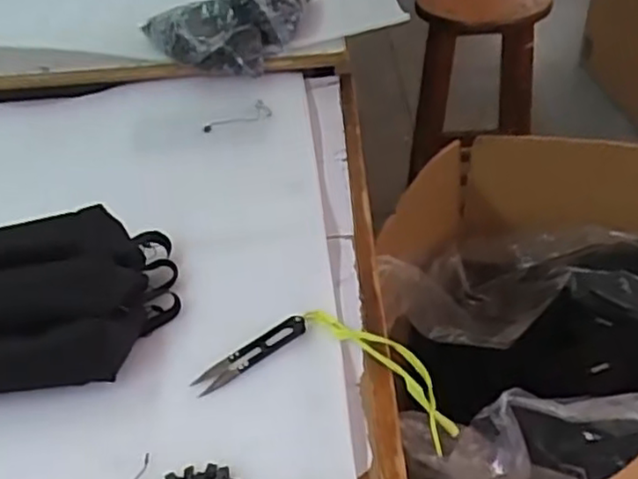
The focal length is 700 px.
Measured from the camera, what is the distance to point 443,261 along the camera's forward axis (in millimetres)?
1151

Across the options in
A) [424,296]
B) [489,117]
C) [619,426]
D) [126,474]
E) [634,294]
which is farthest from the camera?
[489,117]

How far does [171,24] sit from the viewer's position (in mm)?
882

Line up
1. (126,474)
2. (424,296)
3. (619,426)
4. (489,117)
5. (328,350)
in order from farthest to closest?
(489,117)
(424,296)
(619,426)
(328,350)
(126,474)

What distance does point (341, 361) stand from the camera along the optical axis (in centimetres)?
55.4

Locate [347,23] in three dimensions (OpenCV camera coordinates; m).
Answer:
(0.107, -0.832, 2.721)

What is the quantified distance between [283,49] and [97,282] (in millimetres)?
480

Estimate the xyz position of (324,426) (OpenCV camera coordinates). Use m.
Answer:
(0.004, 0.138, 0.515)

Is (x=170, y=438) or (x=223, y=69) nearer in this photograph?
(x=170, y=438)

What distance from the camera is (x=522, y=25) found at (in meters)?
1.53

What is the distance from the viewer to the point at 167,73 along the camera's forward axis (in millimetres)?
913

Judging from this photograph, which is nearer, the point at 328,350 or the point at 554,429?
the point at 328,350

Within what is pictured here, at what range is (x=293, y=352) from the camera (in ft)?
1.86

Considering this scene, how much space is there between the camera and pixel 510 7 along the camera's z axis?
1.53m

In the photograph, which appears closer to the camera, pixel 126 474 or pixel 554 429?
pixel 126 474

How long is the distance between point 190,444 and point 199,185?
1.252 ft

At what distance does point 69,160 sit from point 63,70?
164 millimetres

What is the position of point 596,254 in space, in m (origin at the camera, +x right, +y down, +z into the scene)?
(0.429, 0.024, 1.111)

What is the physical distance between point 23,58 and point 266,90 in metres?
0.31

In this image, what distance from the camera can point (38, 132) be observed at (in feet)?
2.71

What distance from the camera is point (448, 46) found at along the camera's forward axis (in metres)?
1.56

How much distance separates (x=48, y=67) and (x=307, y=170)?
0.37 m

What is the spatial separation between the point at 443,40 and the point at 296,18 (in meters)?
0.71
